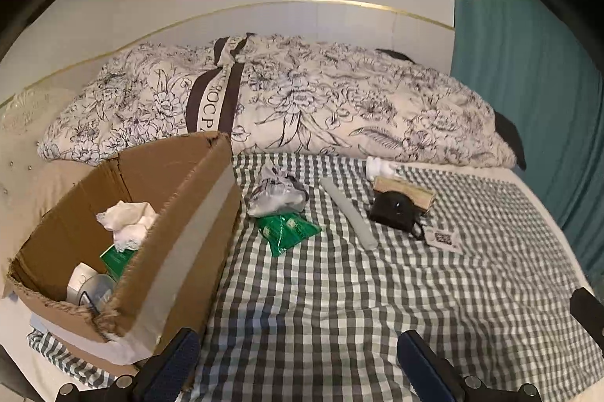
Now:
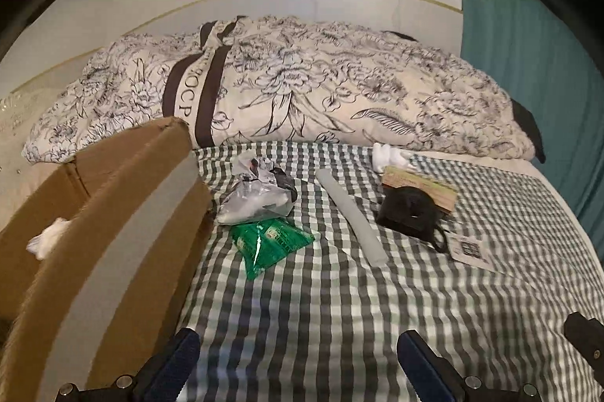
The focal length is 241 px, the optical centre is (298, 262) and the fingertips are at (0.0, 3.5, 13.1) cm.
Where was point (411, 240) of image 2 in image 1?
[395, 231]
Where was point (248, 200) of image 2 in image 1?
[273, 198]
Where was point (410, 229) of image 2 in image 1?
[395, 223]
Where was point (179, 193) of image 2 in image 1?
[225, 191]
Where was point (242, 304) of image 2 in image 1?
[270, 274]
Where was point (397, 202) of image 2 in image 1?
[384, 203]
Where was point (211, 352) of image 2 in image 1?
[249, 307]
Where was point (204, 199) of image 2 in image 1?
[238, 198]
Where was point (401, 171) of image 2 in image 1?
[388, 179]
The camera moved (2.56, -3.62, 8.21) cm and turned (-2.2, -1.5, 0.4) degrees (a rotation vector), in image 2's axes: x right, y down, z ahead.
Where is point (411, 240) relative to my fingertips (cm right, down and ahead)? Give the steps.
Match in image 1: (395, 231)
Lens distortion: small
With the camera's turn undone = (395, 231) rotated by (2.2, 1.5, -0.4) degrees = (403, 220)
Parallax in y = 220 - 240 = -20 px
Pixels from centre = 220 - 262 = -42 px
Depth = (focal length * move down - pixels from centre * move ahead) / parallax = (241 * (-3.62) - (-42) * 8.21) / (-20) = (-872.42 - (-344.82)) / (-20) = -527.6 / (-20) = 26.4 cm
Right of the camera ~ 13.4 cm
Down from the camera ~ -2.7 cm
From the fingertips = (right, down, depth) - fingertips = (13.4, -2.7, 26.4) - (0.0, 3.5, 13.1) = (13.4, -6.2, 13.3) cm
If I closed now, would that point be between the fingertips? no
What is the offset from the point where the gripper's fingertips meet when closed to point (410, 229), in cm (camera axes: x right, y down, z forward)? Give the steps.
Match in image 1: (395, 223)
Lens distortion: small
With the camera's turn undone = (395, 223) rotated by (2.2, 1.5, -0.4) degrees = (403, 212)
Parallax in y = 212 - 229 = -17 px
Pixels from centre = 212 - 262 = -50 px
Depth = (focal length * move down - pixels from centre * move ahead) / parallax = (241 * (-3.62) - (-50) * 8.21) / (-17) = (-872.42 - (-410.5)) / (-17) = -461.92 / (-17) = 27.2 cm
Right of the camera ~ 13.9 cm
Down from the camera ~ -4.1 cm
From the fingertips = (right, down, depth) - fingertips = (13.9, -4.1, 27.2) - (0.0, 3.5, 13.1) = (13.9, -7.6, 14.1) cm
If I closed now, would that point be between the fingertips? no
